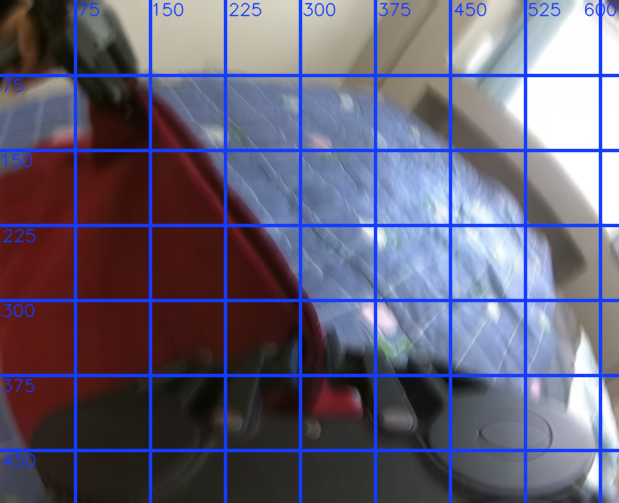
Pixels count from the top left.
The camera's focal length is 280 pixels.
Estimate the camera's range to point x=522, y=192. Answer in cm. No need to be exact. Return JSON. {"estimate_cm": 131}
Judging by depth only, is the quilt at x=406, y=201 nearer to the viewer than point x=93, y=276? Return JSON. {"estimate": false}
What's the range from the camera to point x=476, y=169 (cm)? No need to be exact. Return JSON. {"estimate_cm": 151}
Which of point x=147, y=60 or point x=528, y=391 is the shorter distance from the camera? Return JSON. {"estimate": "point x=528, y=391"}
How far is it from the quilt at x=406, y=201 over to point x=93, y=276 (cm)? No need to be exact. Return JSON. {"estimate_cm": 53}
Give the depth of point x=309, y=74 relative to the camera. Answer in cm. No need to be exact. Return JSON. {"estimate_cm": 154}
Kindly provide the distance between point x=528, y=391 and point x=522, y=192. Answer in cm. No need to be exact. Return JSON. {"estimate_cm": 142}
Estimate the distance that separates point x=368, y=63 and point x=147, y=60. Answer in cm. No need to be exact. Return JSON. {"estimate_cm": 135}
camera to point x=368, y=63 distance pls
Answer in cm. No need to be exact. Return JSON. {"estimate_cm": 154}
